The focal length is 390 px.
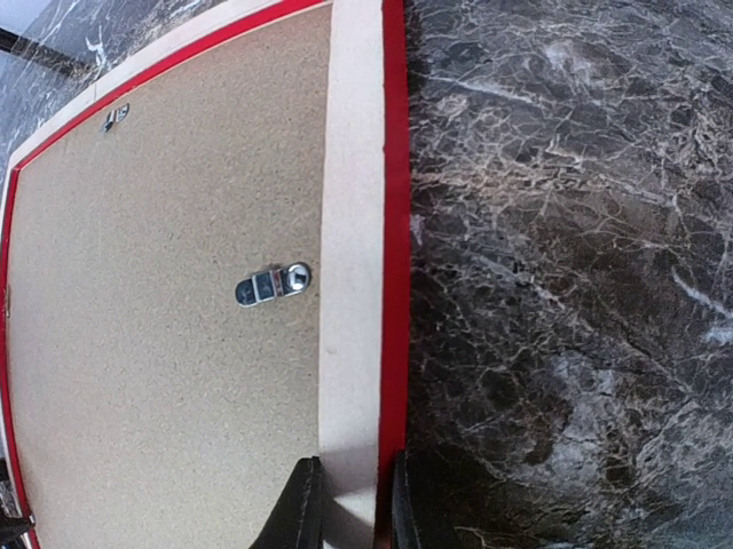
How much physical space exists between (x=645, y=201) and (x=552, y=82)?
0.040m

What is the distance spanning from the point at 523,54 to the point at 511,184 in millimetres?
41

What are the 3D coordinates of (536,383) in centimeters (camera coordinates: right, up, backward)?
(4.5, -2.7, -8.8)

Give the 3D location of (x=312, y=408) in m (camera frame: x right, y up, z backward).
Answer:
(-0.012, -0.037, -0.103)

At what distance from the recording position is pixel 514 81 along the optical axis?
0.094 metres

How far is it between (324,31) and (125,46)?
169 millimetres

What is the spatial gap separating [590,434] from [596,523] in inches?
1.06

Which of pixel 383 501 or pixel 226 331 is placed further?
pixel 226 331

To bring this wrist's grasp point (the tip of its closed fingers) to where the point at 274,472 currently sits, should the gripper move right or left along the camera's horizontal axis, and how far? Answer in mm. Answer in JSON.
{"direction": "left", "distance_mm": 26}

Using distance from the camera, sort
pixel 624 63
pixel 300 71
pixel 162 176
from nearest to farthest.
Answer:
pixel 624 63 → pixel 300 71 → pixel 162 176

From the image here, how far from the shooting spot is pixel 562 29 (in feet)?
0.288

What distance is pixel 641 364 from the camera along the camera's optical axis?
0.250 ft

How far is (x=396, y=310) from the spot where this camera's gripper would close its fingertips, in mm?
44

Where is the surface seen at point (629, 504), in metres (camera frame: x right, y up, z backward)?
(0.071, -0.060, -0.073)

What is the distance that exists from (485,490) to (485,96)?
0.107 metres

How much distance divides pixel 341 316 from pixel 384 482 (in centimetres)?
4.2

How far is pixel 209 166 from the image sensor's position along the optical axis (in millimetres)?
128

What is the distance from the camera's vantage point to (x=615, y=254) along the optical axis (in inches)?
3.20

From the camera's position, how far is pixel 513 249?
0.093 metres

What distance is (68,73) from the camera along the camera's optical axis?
0.769ft

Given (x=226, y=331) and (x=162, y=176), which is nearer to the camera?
(x=226, y=331)

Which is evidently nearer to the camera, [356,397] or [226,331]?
[356,397]

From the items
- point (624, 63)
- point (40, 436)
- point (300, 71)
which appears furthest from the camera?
point (40, 436)

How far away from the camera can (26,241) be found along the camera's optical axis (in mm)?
208

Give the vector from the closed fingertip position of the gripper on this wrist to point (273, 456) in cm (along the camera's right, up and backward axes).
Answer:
(-2.6, -0.3, -1.5)

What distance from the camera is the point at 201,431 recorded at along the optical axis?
122mm

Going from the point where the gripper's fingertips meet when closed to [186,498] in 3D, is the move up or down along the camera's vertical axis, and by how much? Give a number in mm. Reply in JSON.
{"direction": "down", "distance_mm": 34}
